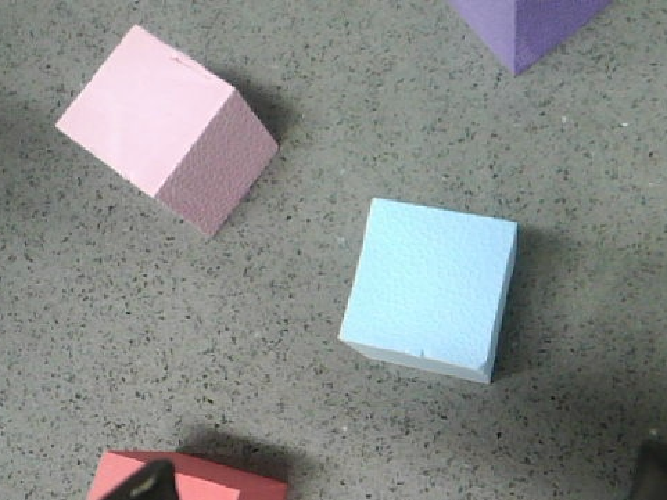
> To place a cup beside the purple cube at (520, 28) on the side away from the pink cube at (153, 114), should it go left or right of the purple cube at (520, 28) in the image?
right
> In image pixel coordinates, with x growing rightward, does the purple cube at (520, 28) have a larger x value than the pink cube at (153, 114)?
yes
